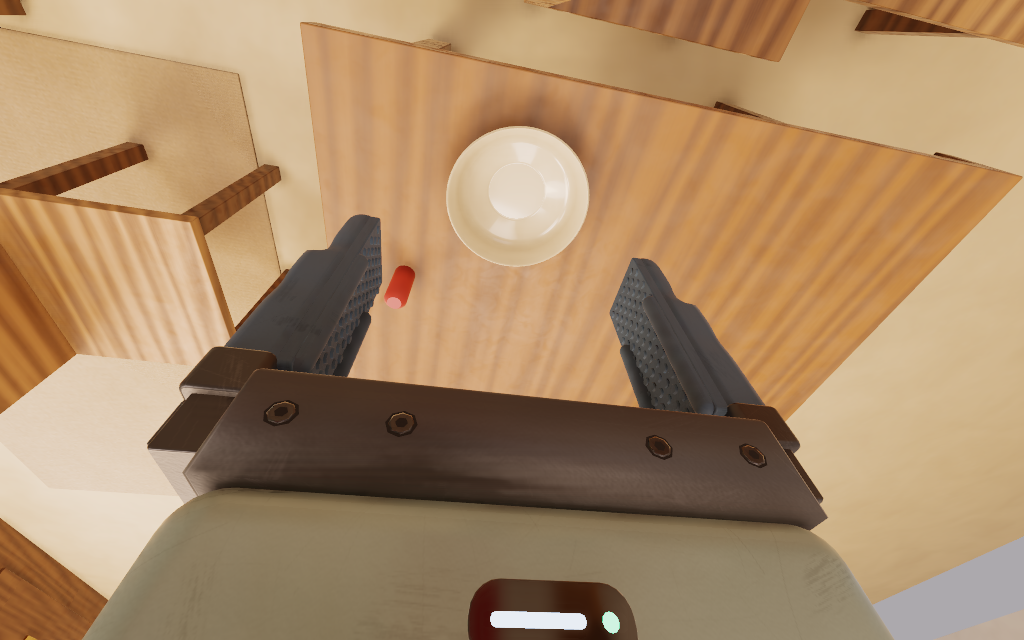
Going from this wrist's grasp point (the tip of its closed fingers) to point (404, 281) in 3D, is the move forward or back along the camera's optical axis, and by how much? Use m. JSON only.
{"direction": "forward", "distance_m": 0.409}

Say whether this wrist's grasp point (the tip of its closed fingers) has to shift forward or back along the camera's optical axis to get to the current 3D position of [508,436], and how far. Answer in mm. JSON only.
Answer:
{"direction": "back", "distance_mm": 90}

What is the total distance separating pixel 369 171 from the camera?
505mm

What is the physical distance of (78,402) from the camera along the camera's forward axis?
1831 mm

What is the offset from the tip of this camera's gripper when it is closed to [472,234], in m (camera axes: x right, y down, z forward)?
(-0.052, -0.098, 0.377)

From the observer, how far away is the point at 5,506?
2.410 metres

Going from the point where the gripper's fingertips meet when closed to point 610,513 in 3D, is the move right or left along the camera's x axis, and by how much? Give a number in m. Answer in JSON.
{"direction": "right", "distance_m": 0.017}

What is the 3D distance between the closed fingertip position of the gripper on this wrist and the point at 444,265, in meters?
0.458

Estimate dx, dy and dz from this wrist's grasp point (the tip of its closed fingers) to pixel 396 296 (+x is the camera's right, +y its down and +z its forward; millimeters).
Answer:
(-158, -13, 383)

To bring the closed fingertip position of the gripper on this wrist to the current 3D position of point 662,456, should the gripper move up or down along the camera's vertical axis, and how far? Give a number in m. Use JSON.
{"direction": "down", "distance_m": 0.043}

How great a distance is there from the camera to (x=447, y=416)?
0.207ft

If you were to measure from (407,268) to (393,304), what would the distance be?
7.4 centimetres

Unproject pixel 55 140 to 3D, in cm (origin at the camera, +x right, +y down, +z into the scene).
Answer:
(-135.0, -53.1, 113.6)

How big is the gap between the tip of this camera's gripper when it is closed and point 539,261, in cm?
39.1

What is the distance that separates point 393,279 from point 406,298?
0.040 metres

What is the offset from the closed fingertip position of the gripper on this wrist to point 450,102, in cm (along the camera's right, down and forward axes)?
(-7.1, -24.0, 30.7)

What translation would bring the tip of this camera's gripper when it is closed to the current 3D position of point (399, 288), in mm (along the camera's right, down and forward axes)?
(-157, -25, 391)

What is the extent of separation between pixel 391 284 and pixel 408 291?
1.00 inches

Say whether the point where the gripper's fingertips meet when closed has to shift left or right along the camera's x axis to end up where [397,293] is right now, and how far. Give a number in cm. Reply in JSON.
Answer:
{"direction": "left", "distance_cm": 15.7}

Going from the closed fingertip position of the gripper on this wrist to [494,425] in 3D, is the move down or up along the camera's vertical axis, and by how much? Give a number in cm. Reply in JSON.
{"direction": "down", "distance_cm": 3.7}
